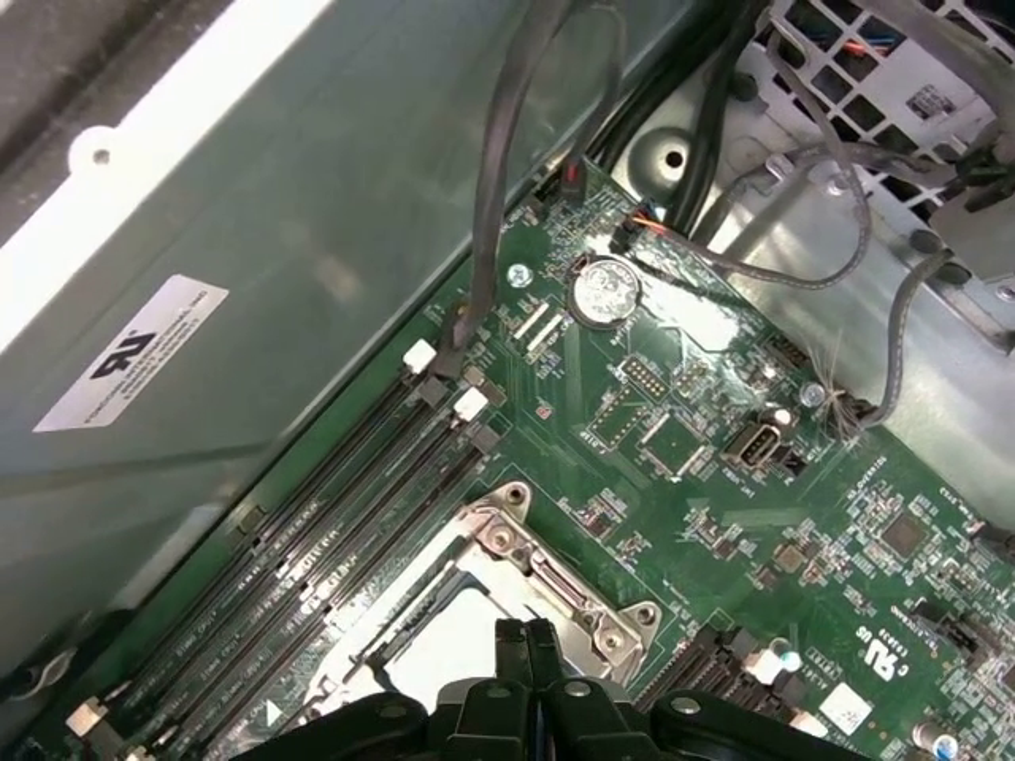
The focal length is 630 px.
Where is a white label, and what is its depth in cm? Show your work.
Position in the image: (184, 302)
Endpoints: (69, 429), (201, 283)
Apparent span = √((201 − 69)² + (429 − 283)²) = 197 px
Actual span ≈ 3.0 cm
Distance from the camera = focal length × actual span / apparent span = 630 × 3.0 / 197 = 9.6 cm
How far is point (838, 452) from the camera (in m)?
0.199
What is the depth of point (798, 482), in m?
0.198
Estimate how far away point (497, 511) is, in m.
0.194
